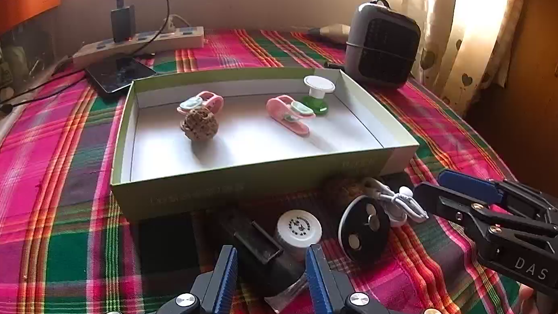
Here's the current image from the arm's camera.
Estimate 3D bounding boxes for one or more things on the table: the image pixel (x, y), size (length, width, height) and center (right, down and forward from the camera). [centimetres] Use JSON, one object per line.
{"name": "black round disc", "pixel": [364, 228], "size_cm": [4.2, 3.5, 2.3], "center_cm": [5.5, 4.9, 15.1]}

